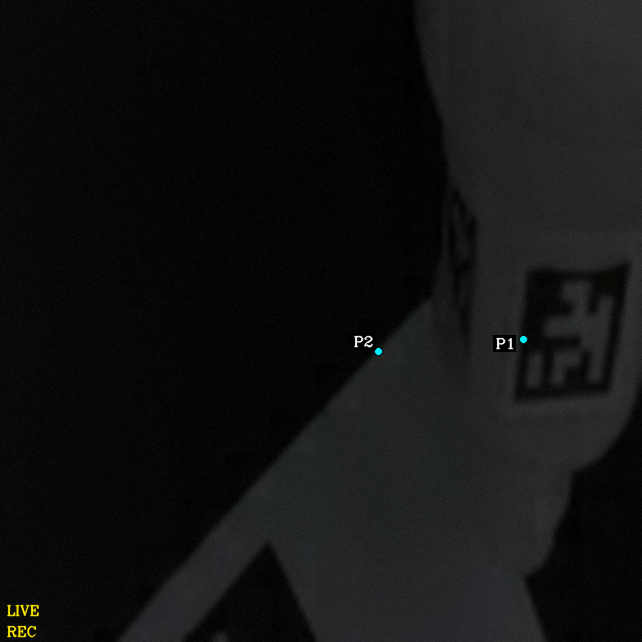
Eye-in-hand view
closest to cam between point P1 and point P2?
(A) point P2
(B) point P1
(B) point P1
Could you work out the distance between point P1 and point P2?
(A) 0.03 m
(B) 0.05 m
(B) 0.05 m
